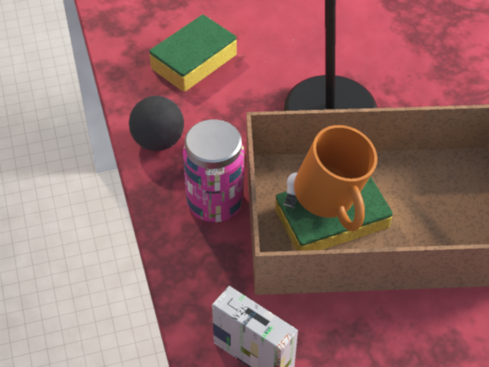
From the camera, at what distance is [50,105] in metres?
1.99

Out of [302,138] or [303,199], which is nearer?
[303,199]

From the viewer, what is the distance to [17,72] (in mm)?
2056

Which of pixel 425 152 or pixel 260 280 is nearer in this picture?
pixel 260 280

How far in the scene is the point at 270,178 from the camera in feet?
3.59

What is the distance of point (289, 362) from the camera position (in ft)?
3.01

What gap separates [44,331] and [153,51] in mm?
681

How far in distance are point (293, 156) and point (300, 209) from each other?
0.10 metres

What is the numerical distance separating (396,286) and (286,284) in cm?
12.2

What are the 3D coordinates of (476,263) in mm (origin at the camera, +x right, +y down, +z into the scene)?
(244, 84, 967)

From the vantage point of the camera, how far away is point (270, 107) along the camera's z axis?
3.837 ft

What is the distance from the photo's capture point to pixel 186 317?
38.54 inches

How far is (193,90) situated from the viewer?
1.19m

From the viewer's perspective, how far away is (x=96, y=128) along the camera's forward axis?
69.86 inches

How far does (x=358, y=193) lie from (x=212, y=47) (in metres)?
0.35

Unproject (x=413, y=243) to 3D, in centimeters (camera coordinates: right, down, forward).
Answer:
(19.1, 6.8, 103.6)
